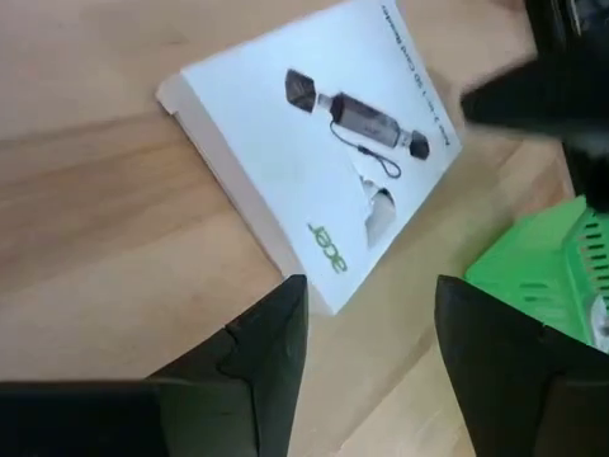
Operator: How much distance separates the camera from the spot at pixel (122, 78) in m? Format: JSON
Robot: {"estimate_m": 0.110}
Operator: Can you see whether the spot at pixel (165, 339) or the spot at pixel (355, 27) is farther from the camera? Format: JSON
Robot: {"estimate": "spot at pixel (355, 27)"}
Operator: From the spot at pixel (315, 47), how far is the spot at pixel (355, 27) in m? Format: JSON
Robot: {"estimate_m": 0.027}
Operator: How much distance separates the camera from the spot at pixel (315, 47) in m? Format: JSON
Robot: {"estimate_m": 0.140}
